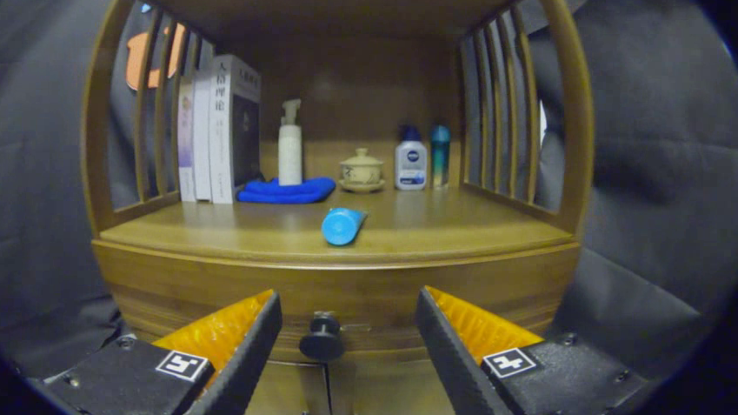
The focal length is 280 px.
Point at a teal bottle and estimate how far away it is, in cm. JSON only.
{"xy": [439, 155], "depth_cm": 61.5}
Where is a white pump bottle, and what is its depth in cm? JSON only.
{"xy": [289, 143], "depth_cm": 55.6}
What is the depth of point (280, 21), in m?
0.410
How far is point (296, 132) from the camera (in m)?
0.562
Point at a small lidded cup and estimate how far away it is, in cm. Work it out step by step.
Pixel: (360, 170)
Opposite edges: (340, 170), (382, 170)
Size in pixels = 382 - 340 = 42 px
True size ≈ 9.3 cm
Depth = focal length · true size / size in pixels = 280 · 9.3 / 42 = 62.0 cm
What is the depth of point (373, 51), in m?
0.589
